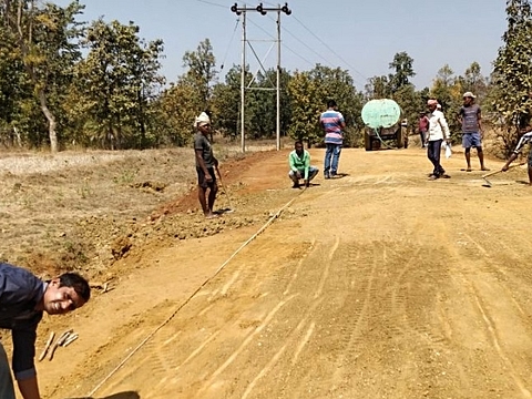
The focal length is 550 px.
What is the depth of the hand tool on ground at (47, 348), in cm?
484.2
